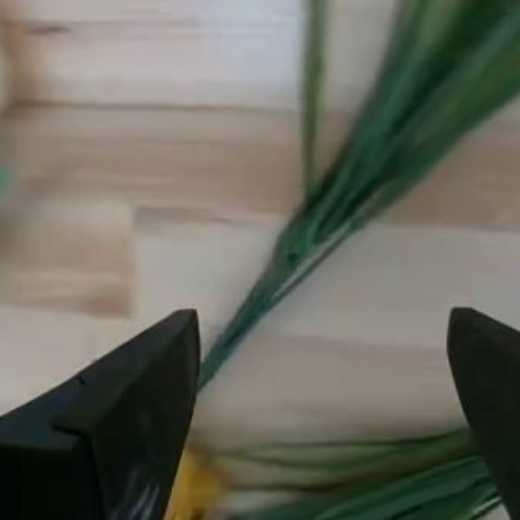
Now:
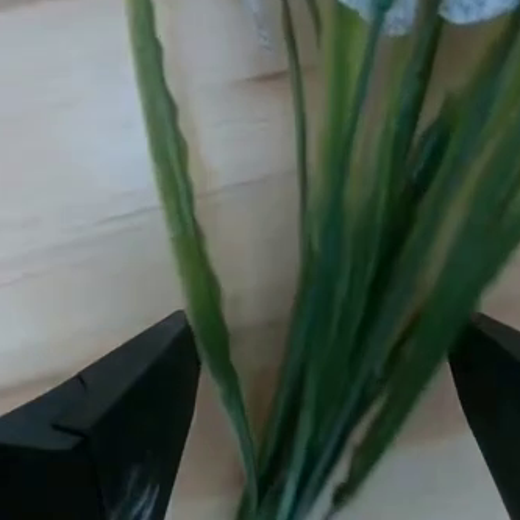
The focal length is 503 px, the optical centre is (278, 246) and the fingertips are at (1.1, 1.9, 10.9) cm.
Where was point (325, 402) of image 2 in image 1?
[362, 161]
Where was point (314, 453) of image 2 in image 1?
[344, 193]
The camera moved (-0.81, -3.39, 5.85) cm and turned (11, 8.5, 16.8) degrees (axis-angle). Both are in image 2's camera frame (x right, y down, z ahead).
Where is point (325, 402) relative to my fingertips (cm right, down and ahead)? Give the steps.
Same point in image 1: (362, 161)
Lens distortion: small
Corrected for the turn = (362, 161) rotated by (-11, -8.5, -16.8) degrees = (273, 248)
Shift in y = 248 - 402 = -154 px
Pixels from centre = 248 - 246 = 2 px
Depth = (focal length * move down - pixels from centre * move ahead) / shift = (503 * (-3.39) - 2 * 5.85) / (-154) = (-1705.17 - 11.7) / (-154) = -1716.87 / (-154) = 11.1 cm
Right of the camera = (x - centre x) * depth / focal length = (325 - 278) * 11.1 / 503 = 1.0 cm
Down from the camera = (y - centre y) * depth / focal length = (402 - 246) * 11.1 / 503 = 3.4 cm
From the fingertips = (right, down, depth) - fingertips = (1.0, 3.4, 11.1) - (1.1, 1.9, 10.9) = (-0.1, 1.5, 0.2) cm
Between the fingers? maybe
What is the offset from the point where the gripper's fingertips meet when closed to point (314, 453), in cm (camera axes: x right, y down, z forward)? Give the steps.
Same point in image 1: (344, 193)
Lens distortion: small
Corrected for the turn = (344, 193) rotated by (-11, -8.5, -16.8) degrees = (266, 283)
Shift in y = 283 - 453 = -170 px
Pixels from centre = 283 - 246 = 37 px
Depth = (focal length * move down - pixels from centre * move ahead) / shift = (503 * (-3.39) - 37 * 5.85) / (-170) = (-1705.17 - 216.45) / (-170) = -1921.62 / (-170) = 11.3 cm
Right of the camera = (x - centre x) * depth / focal length = (314 - 278) * 11.3 / 503 = 0.8 cm
Down from the camera = (y - centre y) * depth / focal length = (453 - 246) * 11.3 / 503 = 4.7 cm
From the fingertips = (right, down, depth) - fingertips = (0.8, 4.7, 11.3) - (1.1, 1.9, 10.9) = (-0.3, 2.8, 0.4) cm
Between the fingers? no
